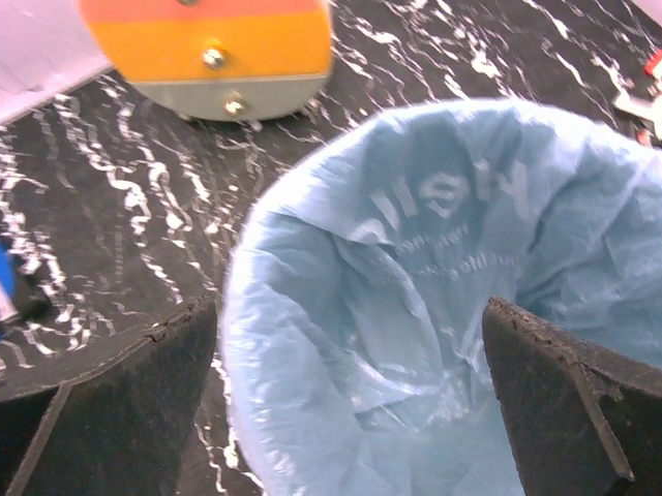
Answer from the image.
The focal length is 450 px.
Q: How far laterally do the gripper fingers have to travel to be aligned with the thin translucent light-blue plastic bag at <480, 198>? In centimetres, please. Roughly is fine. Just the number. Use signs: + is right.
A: 9
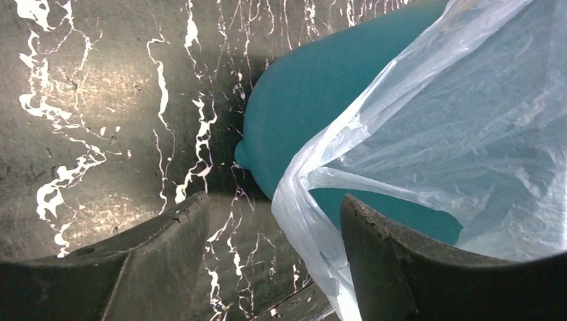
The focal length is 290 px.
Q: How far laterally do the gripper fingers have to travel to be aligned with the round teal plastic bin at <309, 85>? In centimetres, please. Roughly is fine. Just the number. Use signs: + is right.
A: 3
